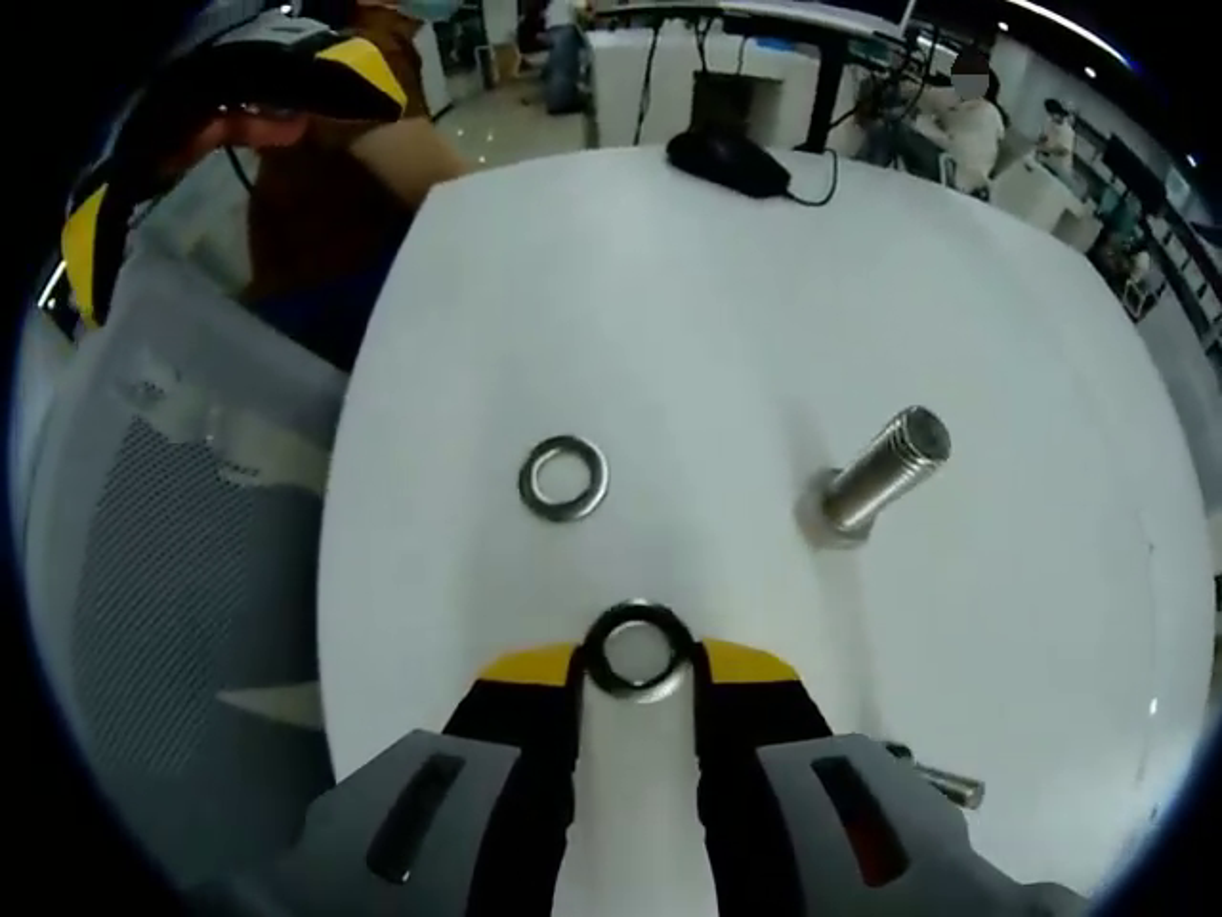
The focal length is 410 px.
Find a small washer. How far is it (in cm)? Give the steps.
Position in the image: (558, 511)
Edge pixels: (545, 518), (584, 440)
Size in pixels = sqrt((584 - 545)^2 + (518 - 440)^2) = 87 px
Actual size ≈ 3.5 cm
Distance = focal length * actual size / size in pixels = 410 * 3.5 / 87 = 16.5 cm
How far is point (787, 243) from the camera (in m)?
0.222
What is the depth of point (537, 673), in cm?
8.4
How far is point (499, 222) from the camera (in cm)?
24.8
